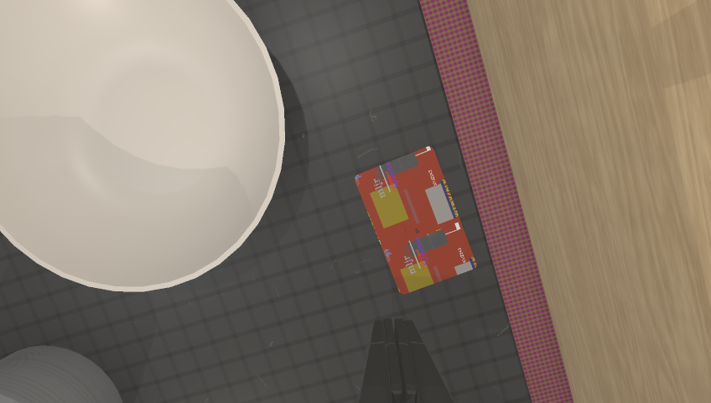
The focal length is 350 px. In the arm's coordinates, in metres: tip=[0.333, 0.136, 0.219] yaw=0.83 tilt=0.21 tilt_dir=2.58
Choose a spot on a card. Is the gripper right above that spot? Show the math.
Card: pixel (416, 220)
Going straight down, the gripper lands at: (380, 232)
Offset right in the image: about 0.024 m
Offset up in the image: about 0.008 m
Image right, in the arm's axes = (cos(yaw), sin(yaw)) = (cos(0.83), sin(0.83)) = (0.675, 0.738)
Image up, in the arm's axes = (-sin(yaw), cos(yaw)) = (-0.738, 0.675)
Move = offset right * image right + offset up * image up = 0.024 * (0.675, 0.738) + 0.008 * (-0.738, 0.675) = (0.010, 0.023) m
New position = tip + move = (0.333, 0.136) + (0.010, 0.023) = (0.343, 0.159) m
Distance to move = sqrt(0.010^2 + 0.023^2) = 0.025 m
Lined up (within 0.02 m)? 0.025 >= 0.02, so no
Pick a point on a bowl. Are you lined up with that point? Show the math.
Bowl: pixel (134, 137)
Going straight down, the gripper lands at: (380, 232)
Offset right in the image: about -0.159 m
Offset up in the image: about 0.062 m
Image right, in the arm's axes = (cos(yaw), sin(yaw)) = (cos(0.83), sin(0.83)) = (0.675, 0.738)
Image up, in the arm's axes = (-sin(yaw), cos(yaw)) = (-0.738, 0.675)
Move = offset right * image right + offset up * image up = -0.159 * (0.675, 0.738) + 0.062 * (-0.738, 0.675) = (-0.153, -0.075) m
New position = tip + move = (0.333, 0.136) + (-0.153, -0.075) = (0.180, 0.061) m
Distance to move = sqrt((-0.153)^2 + (-0.075)^2) = 0.170 m
Lined up (within 0.02 m)? 0.170 >= 0.02, so no
